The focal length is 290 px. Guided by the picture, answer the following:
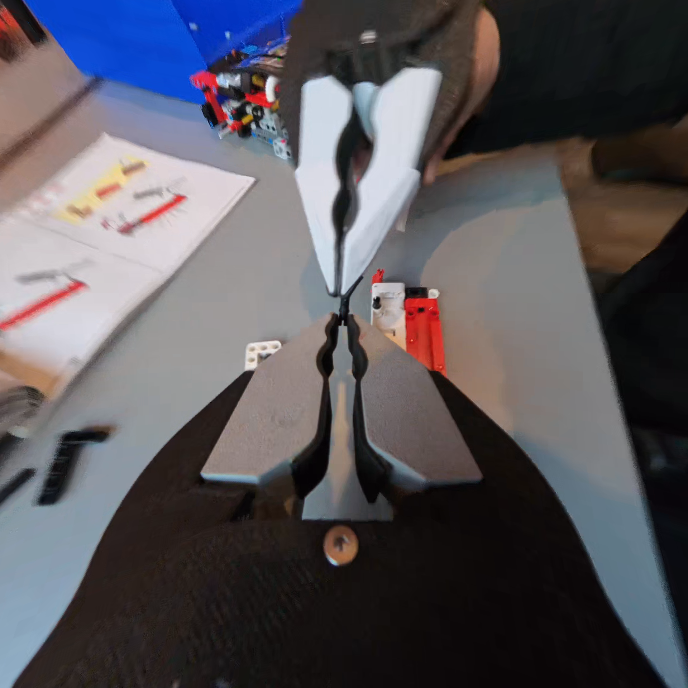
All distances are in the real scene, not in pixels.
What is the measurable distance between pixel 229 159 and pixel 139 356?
232 mm

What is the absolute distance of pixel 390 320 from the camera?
202 millimetres

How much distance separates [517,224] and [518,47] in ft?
0.380

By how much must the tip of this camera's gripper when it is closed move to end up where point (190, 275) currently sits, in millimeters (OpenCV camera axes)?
(-125, -41, 84)

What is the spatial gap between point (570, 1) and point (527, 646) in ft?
0.968

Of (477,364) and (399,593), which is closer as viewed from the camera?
(399,593)

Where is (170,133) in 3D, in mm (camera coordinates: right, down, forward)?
(-202, -245, 336)

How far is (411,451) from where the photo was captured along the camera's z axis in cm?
7.0

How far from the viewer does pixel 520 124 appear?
210 mm

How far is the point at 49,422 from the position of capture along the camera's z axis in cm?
18.3

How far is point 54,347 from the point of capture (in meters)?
0.199

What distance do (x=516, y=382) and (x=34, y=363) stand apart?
321mm

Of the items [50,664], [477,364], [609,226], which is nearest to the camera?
[50,664]

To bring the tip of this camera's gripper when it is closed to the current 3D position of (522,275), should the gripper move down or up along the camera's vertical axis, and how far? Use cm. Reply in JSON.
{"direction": "up", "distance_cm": 3.9}

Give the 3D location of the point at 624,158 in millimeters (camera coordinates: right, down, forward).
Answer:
(300, -199, 309)

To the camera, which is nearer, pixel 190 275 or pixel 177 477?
pixel 177 477

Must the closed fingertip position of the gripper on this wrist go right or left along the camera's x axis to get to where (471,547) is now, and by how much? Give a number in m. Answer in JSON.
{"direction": "right", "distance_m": 0.022}

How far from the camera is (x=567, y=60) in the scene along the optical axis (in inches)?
7.18

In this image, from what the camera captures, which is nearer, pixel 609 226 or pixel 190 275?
pixel 190 275

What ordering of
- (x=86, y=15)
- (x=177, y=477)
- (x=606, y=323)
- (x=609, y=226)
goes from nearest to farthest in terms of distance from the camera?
(x=177, y=477) < (x=606, y=323) < (x=86, y=15) < (x=609, y=226)

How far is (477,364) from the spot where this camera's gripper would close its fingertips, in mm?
103

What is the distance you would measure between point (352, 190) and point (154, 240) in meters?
0.193

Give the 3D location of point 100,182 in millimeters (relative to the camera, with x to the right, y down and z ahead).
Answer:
(-248, -164, 294)

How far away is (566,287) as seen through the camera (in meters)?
0.219

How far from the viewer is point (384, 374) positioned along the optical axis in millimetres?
94

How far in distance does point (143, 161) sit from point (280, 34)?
0.249 meters

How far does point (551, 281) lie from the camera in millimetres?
222
